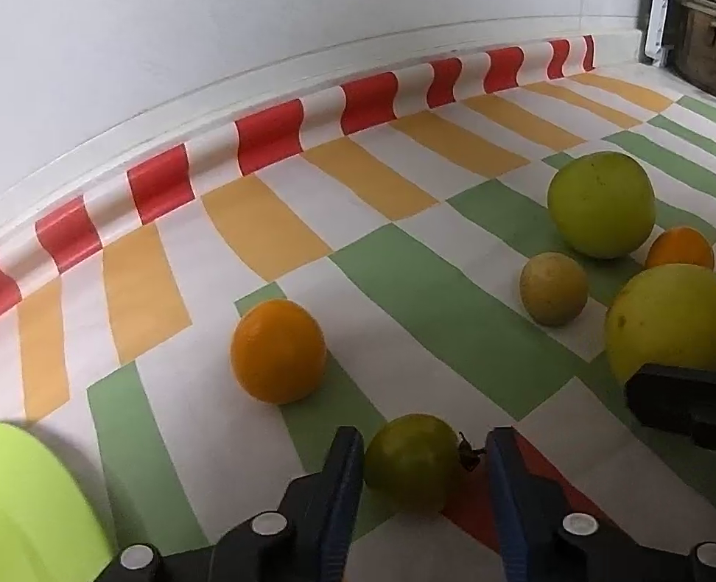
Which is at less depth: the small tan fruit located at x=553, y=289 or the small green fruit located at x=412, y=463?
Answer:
The small green fruit
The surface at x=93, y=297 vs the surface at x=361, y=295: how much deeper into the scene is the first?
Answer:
About 29 millimeters
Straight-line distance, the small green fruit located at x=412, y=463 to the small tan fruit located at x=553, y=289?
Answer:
About 84 millimeters
